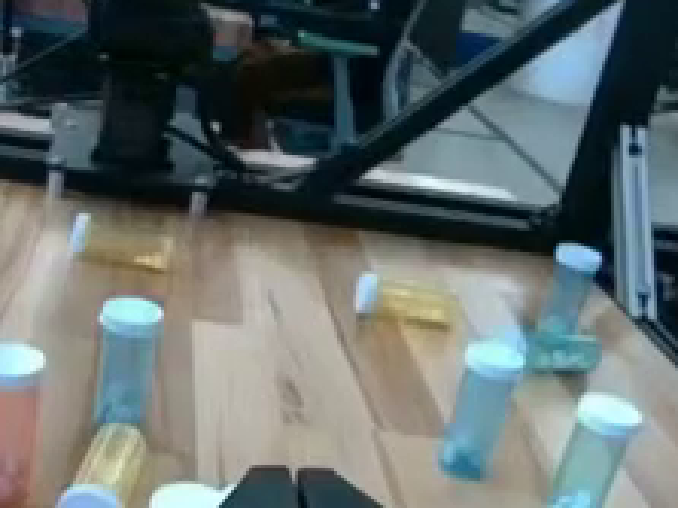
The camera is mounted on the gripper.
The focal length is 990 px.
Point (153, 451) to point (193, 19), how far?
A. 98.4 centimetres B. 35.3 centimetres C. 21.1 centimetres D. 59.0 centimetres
B
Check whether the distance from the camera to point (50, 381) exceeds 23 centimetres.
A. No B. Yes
B
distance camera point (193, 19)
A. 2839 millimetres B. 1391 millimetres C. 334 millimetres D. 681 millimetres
D
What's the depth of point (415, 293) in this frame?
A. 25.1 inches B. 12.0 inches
A
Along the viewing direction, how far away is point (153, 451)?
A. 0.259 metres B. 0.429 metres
B
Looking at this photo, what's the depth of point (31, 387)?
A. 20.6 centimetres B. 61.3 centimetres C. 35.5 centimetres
C
